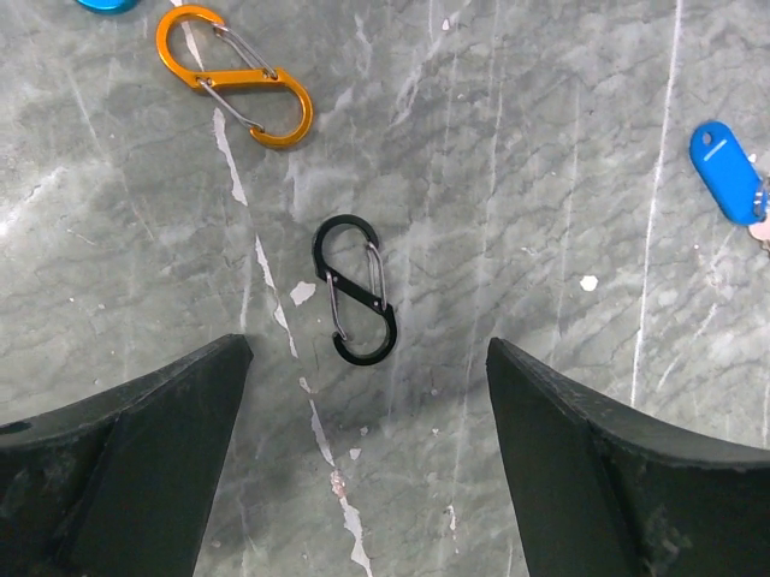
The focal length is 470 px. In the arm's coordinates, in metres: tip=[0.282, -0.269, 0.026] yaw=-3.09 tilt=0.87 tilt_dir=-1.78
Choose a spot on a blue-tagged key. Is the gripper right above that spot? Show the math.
Blue-tagged key: at (720, 161)
Where the gripper would land: (374, 343)
Offset right in the image: about 0.148 m
Offset up in the image: about 0.070 m
Image right, in the arm's axes = (cos(yaw), sin(yaw)) = (cos(-3.09), sin(-3.09)) = (-0.999, -0.052)
Image up, in the arm's axes = (-sin(yaw), cos(yaw)) = (0.052, -0.999)
Move = offset right * image right + offset up * image up = 0.148 * (-0.999, -0.052) + 0.070 * (0.052, -0.999) = (-0.144, -0.078) m
Goal = tip + move = (0.282, -0.269) + (-0.144, -0.078) = (0.138, -0.347) m
Length of the move = sqrt((-0.144)^2 + (-0.078)^2) = 0.164 m
Lined up (within 0.02 m)? 0.164 >= 0.02, so no
